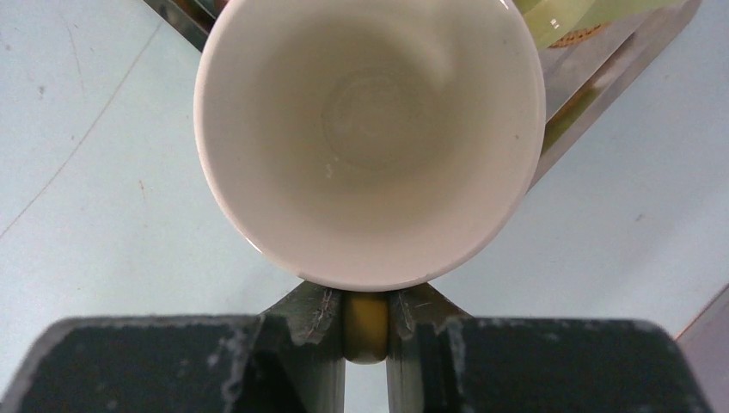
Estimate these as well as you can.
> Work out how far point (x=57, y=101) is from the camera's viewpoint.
The depth is 20.8 cm.
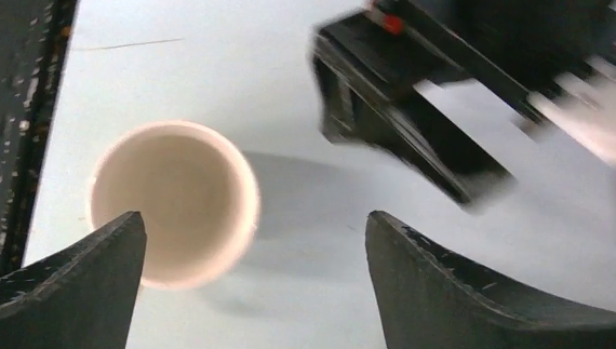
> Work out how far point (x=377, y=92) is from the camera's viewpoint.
The depth is 18.9 cm.
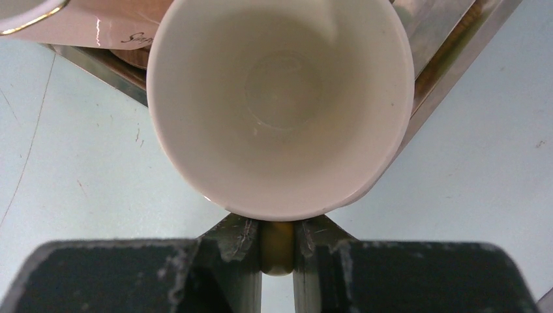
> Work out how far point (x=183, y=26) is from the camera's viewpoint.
The depth is 8.6 cm.
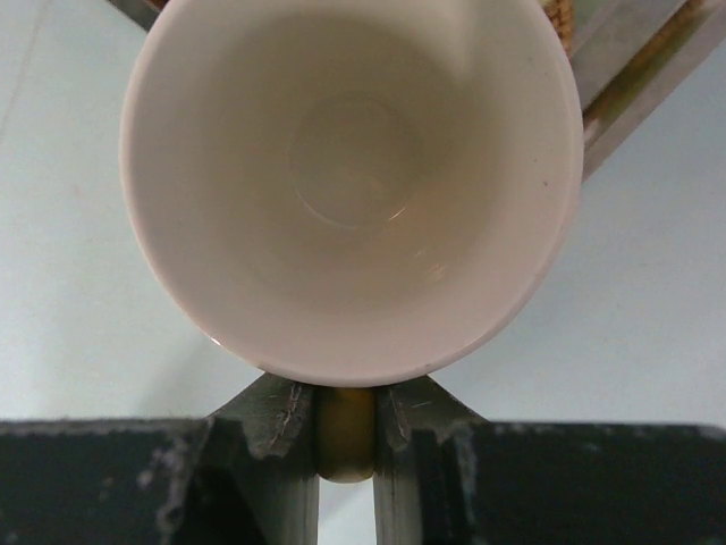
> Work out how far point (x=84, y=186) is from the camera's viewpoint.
The depth is 23.1 cm.
